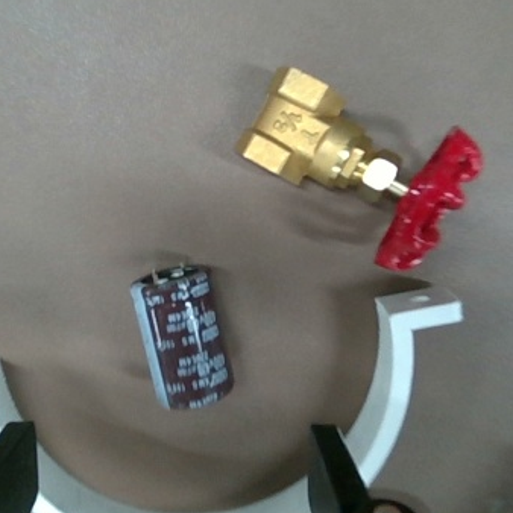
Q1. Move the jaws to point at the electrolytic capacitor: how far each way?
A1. right by 0.2 centimeters and up by 2.6 centimeters

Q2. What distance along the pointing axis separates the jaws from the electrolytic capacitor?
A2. about 4.4 centimeters

